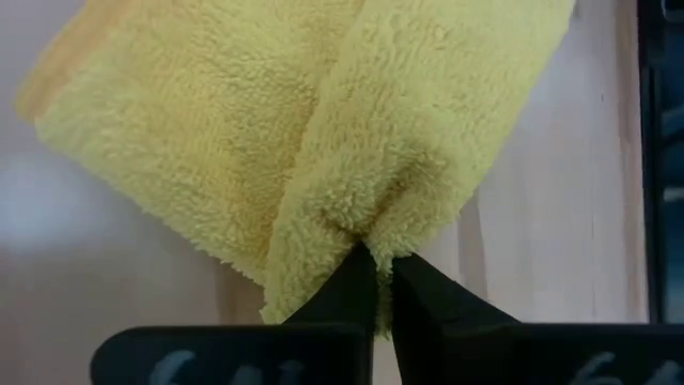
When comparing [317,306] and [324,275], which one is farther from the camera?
[324,275]

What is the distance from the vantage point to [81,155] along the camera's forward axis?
84 millimetres

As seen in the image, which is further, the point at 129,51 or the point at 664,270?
the point at 664,270

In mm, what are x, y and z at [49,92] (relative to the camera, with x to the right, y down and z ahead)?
(-70, -24, 81)

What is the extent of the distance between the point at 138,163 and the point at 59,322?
1.66 inches

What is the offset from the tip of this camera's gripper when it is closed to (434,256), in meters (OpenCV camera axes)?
(0.024, 0.004, 0.021)

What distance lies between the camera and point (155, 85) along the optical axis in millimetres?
90

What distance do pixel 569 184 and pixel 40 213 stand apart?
199 millimetres

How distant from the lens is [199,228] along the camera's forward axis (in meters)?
0.095

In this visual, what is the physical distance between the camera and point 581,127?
6.66 inches

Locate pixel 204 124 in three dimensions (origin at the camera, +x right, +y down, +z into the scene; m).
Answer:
(-0.039, -0.020, 0.096)

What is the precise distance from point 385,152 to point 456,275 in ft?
0.229

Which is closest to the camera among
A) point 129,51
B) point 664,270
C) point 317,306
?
point 317,306

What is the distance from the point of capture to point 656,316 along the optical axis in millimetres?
203

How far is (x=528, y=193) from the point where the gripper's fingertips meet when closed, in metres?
0.086

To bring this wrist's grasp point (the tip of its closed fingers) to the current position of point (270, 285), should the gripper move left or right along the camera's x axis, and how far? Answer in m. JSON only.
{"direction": "left", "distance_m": 0.031}

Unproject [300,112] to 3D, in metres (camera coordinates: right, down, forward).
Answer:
(-0.013, -0.025, 0.105)

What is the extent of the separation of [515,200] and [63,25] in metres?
0.162

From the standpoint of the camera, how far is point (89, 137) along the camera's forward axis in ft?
0.276

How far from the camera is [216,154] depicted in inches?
3.83

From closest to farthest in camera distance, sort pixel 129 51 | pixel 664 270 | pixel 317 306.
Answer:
1. pixel 317 306
2. pixel 129 51
3. pixel 664 270

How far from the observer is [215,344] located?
35 mm

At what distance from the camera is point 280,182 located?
0.102m

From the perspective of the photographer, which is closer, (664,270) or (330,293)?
(330,293)

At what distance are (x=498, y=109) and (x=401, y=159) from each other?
0.033 m

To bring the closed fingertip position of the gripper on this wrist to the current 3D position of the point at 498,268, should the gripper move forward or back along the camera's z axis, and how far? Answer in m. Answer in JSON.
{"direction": "forward", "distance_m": 0.036}

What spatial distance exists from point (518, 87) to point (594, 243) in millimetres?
122
